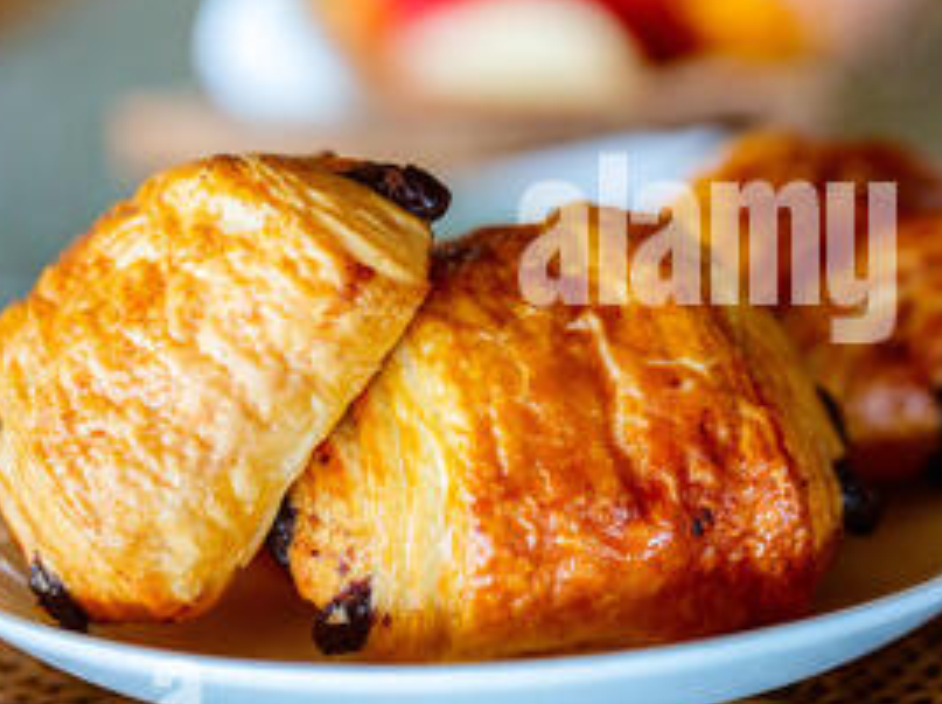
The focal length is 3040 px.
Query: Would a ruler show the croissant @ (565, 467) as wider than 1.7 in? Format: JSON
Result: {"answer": true}
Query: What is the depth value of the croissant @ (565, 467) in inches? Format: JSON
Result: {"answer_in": 16.1}
